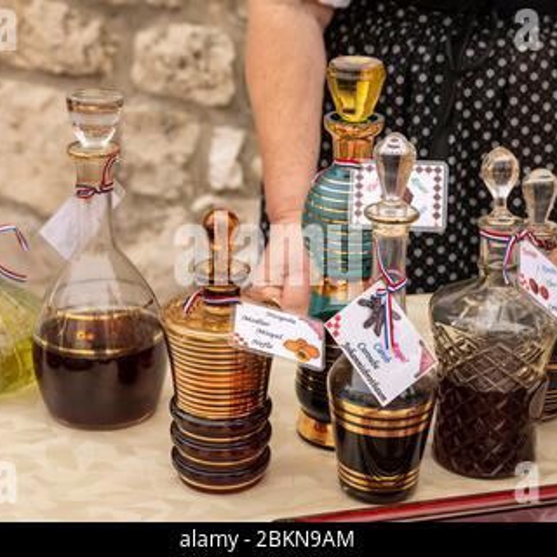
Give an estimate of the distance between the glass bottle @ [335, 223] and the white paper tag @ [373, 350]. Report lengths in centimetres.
13.9 centimetres

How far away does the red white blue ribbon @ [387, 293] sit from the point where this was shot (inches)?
53.4 inches

